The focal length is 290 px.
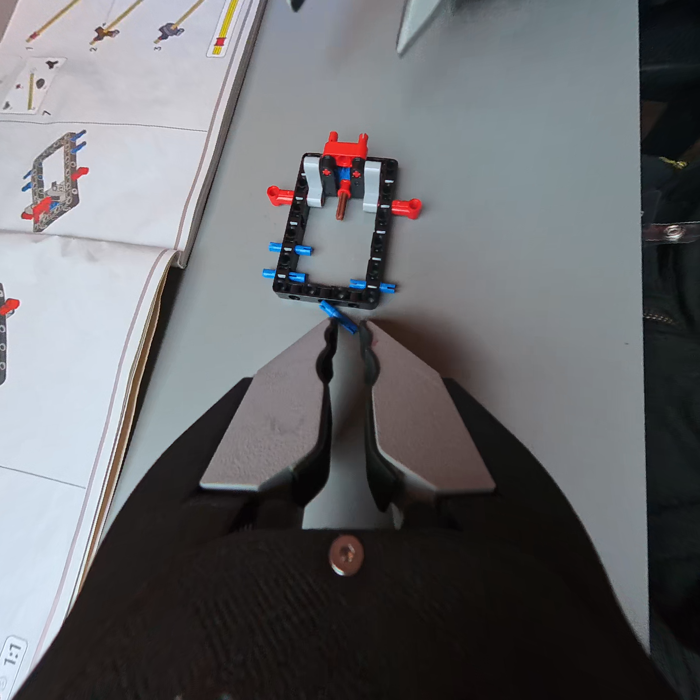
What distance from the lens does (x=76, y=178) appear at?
0.607ft

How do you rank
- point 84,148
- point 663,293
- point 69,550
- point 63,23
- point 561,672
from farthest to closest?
point 63,23
point 84,148
point 663,293
point 69,550
point 561,672

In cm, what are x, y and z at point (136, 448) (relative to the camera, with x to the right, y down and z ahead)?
(-10.8, 5.0, 14.9)

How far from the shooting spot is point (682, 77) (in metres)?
0.232

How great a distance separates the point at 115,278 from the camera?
0.159 meters

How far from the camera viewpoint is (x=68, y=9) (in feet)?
0.741

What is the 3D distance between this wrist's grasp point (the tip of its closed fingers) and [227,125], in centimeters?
16.1

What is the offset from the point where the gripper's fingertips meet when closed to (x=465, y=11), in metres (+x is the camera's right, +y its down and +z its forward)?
(0.080, -0.219, 0.051)

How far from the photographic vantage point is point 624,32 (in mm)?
190

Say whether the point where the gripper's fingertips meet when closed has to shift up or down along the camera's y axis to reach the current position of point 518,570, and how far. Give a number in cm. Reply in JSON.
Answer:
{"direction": "down", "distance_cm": 5.1}

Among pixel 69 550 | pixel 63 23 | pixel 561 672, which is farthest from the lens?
pixel 63 23

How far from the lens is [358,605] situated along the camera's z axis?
0.044 metres

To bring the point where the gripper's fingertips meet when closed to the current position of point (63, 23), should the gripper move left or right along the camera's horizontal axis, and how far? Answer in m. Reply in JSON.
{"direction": "left", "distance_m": 0.216}

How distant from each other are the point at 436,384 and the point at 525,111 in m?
0.198

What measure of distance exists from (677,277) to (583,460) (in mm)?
129

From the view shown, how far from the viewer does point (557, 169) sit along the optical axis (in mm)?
170

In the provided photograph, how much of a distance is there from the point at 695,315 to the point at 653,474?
0.087m

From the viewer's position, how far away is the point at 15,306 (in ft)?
0.535

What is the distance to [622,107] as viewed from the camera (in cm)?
17.7

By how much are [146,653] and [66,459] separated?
0.507ft

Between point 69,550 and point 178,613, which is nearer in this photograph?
point 178,613

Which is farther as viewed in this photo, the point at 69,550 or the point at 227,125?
the point at 227,125

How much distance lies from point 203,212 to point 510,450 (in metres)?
0.202

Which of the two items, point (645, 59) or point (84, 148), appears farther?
point (645, 59)

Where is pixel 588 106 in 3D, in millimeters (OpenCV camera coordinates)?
(145, -148, 179)

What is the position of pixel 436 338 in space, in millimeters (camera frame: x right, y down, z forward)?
(45, -6, 152)

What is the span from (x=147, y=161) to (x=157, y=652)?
0.238m
